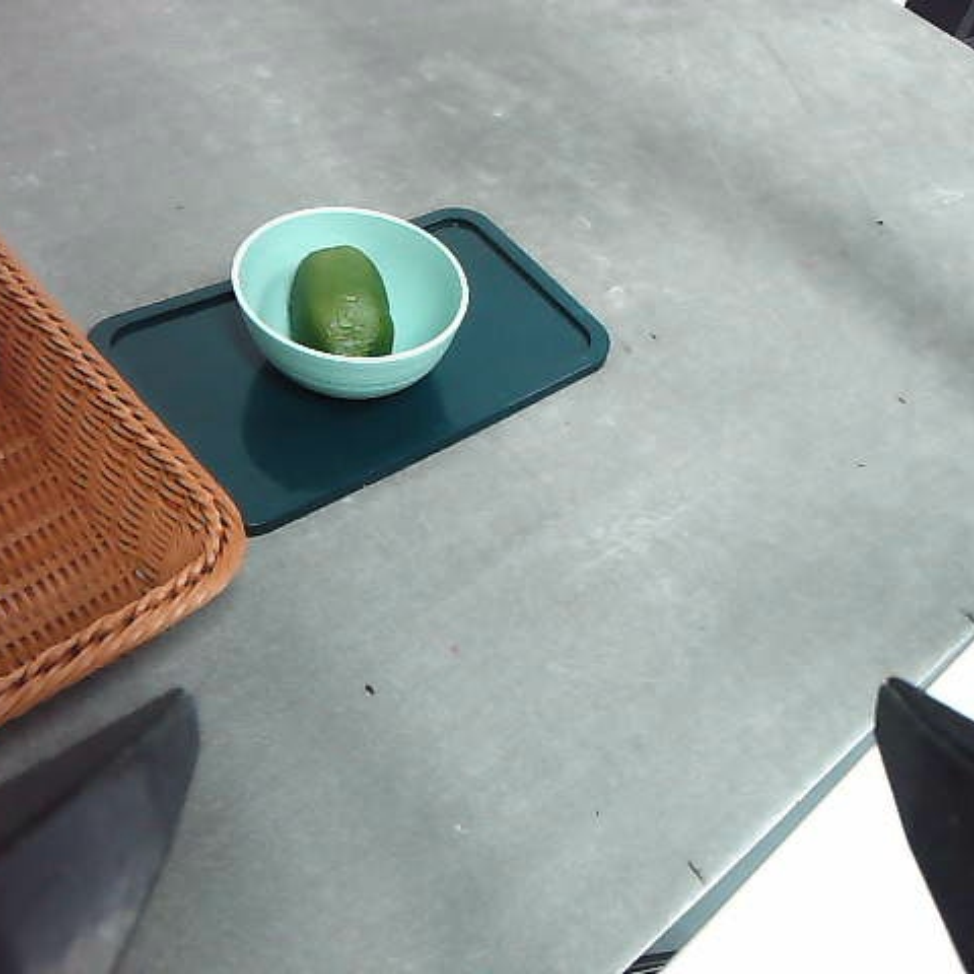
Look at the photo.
Tell me how far the end effector's fingertips are from the avocado. Report lengths in meters. Reply in plain English.
Answer: 0.393 meters away.
Does the wicker basket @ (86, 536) sit on the left-hand side of the gripper in this picture?
Answer: Yes.
Tool tip moves 0.53 meters along its heading. Still short of the wicker basket afterwards?
Answer: No.
